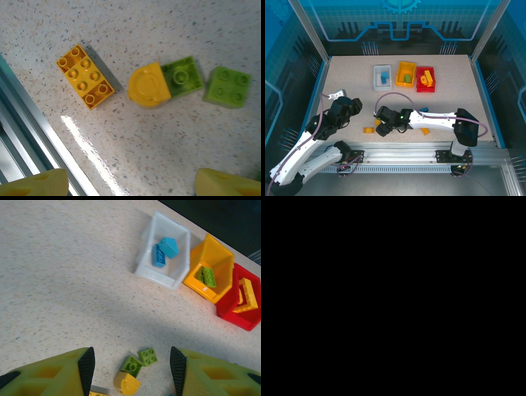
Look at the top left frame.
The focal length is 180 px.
To line up with the metal rail at (32, 136), the gripper must shift left.
The gripper's remaining advance to be level with the metal rail at (32, 136) is 3.9 in.
